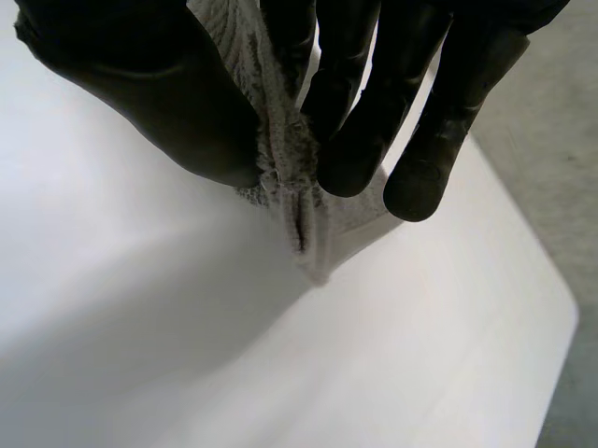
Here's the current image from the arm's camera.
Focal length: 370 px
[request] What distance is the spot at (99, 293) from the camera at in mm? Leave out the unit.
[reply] 233
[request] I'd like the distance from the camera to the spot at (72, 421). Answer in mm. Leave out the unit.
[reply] 207
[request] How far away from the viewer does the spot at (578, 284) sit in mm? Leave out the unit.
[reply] 629
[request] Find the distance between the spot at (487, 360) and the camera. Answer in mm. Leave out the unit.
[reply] 434
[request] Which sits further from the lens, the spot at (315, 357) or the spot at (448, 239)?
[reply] spot at (448, 239)
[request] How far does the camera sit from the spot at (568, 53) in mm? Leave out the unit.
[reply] 544
